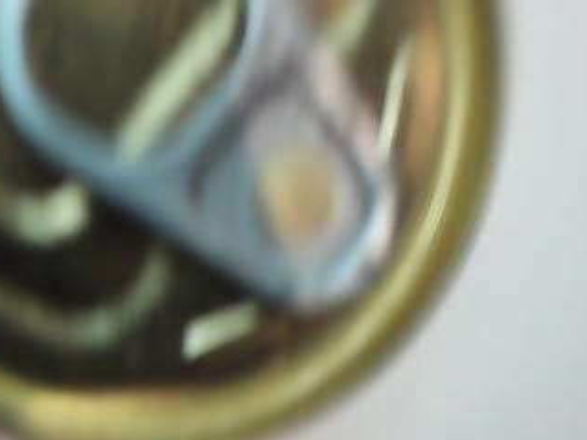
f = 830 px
Relative to the camera, is the surface at (523, 385) nearer than the surface at (254, 426)? Write 1 for yes and 0 for no.
0
Relative to the camera, is the surface at (503, 405) nearer than the surface at (440, 4)? Write 1 for yes and 0 for no.
0
Relative to the camera, is the surface at (32, 312) nearer than the surface at (475, 312)? Write 1 for yes and 0 for no.
1
Find the distance between the surface at (321, 389) and the camera. Use a full sentence.
Judging by eye, the surface at (321, 389) is 2.4 in from the camera.
